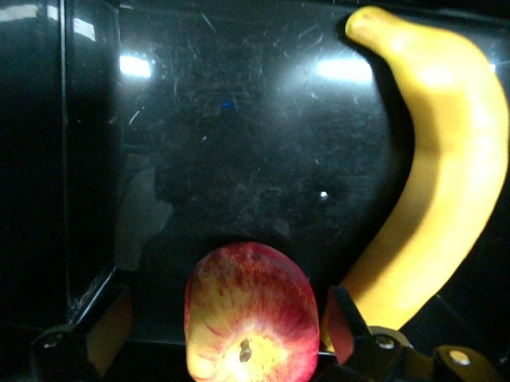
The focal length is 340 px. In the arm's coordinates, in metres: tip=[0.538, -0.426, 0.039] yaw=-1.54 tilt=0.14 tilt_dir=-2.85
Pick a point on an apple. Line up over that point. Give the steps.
Apple: pixel (249, 313)
Going straight down, the gripper lands at: (229, 304)
Error right in the picture ≈ 0.009 m
Error up in the picture ≈ 0.010 m (measured parallel to the ground, though from here the point appears below the landing spot)
Picture right, in the arm's axes = (cos(yaw), sin(yaw)) = (cos(-1.54), sin(-1.54)) = (0.031, -1.000)
Picture up, in the arm's axes = (-sin(yaw), cos(yaw)) = (1.000, 0.031)
Move = error right × picture right + error up × picture up = 0.009 × (0.031, -1.000) + 0.010 × (1.000, 0.031) = (0.010, -0.009) m
New position = tip + move = (0.538, -0.426) + (0.010, -0.009) = (0.548, -0.435) m
Distance to move = √(0.010² + (-0.009)²) = 0.013 m
Already lined up (within 0.02 m)? 0.013 < 0.02, so yes
